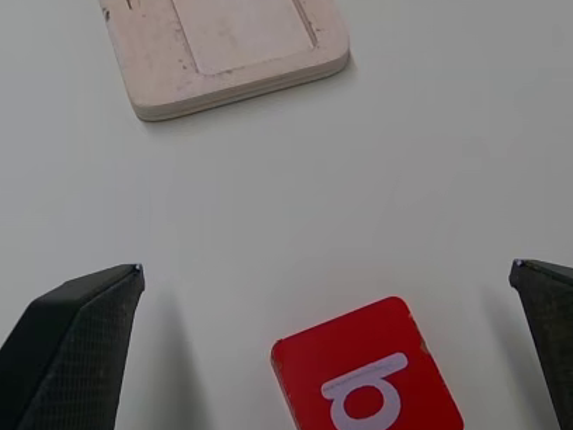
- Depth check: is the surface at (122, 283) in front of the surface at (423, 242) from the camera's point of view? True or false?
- True
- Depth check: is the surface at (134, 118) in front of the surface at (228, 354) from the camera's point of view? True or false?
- False
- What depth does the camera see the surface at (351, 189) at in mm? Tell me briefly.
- 138 mm.
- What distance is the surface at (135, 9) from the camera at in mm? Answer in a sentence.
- It's about 148 mm away.
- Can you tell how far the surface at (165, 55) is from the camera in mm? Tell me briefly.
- About 142 mm from the camera.
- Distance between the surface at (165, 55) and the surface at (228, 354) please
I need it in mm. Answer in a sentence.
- They're about 77 mm apart.
